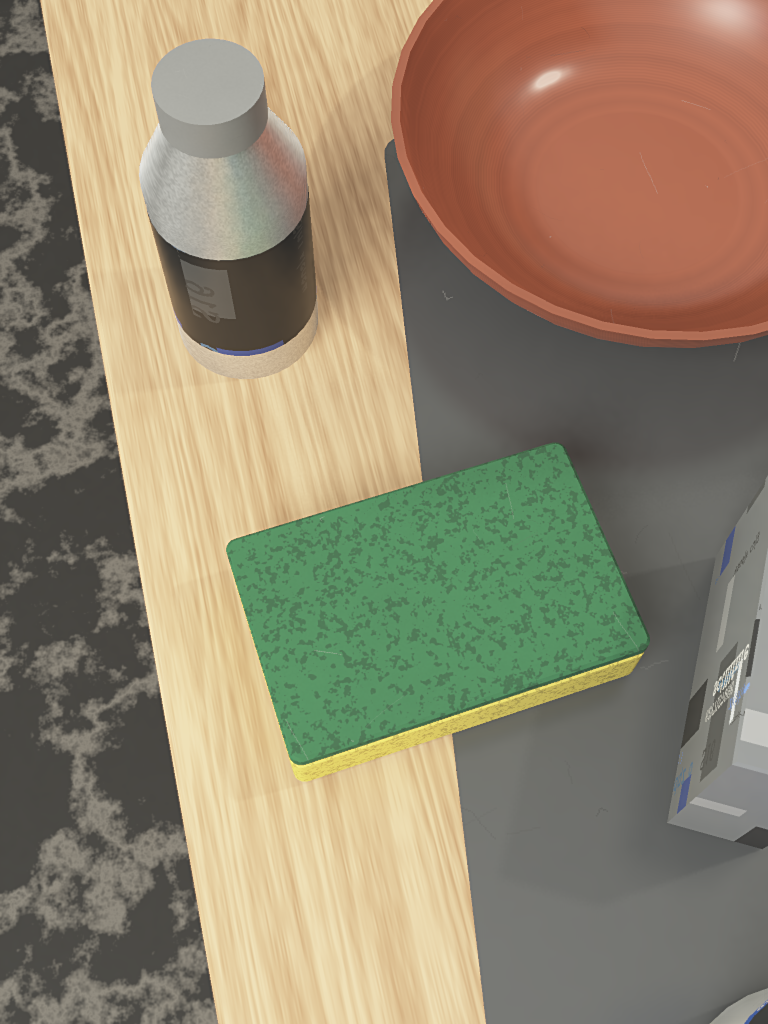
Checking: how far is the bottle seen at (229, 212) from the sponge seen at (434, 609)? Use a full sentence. The segment joining the bottle seen at (229, 212) and the sponge seen at (434, 609) has a length of 12.6cm.
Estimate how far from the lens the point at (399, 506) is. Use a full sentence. Seen from the camera, the point at (399, 506) lies at a depth of 37.3cm.
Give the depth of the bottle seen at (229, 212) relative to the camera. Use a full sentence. In this image, the depth of the bottle seen at (229, 212) is roughly 34.7cm.
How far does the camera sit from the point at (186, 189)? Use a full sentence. The z-distance from the camera to the point at (186, 189) is 34.4cm.
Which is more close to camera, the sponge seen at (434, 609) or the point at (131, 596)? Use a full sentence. The nearer to the camera, of the sponge seen at (434, 609) and the point at (131, 596), is the sponge seen at (434, 609).
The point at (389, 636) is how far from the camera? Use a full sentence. The point at (389, 636) lies at roughly 35.6cm from the camera.
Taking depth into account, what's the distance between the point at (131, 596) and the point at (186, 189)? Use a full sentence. The segment joining the point at (131, 596) and the point at (186, 189) has a length of 105.9cm.
